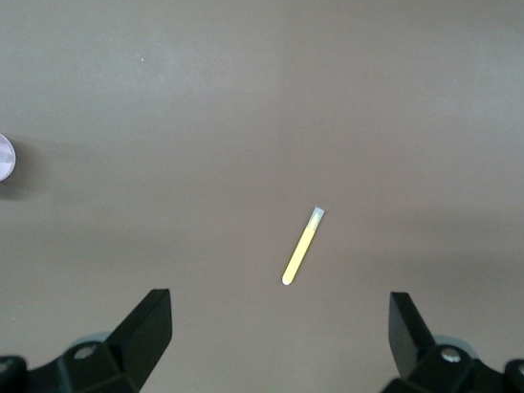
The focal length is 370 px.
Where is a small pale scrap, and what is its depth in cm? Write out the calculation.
Location: (311, 228)
Edge pixels: (284, 284), (320, 209)
Apparent span = sqrt((320 - 284)^2 + (284 - 209)^2) = 83 px
Real span: about 13.3 cm
Distance = focal length * real span / apparent span = 370 * 13.3 / 83 = 59.3 cm
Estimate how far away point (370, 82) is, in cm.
55.6
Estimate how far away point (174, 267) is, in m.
0.584
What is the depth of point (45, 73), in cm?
55.2
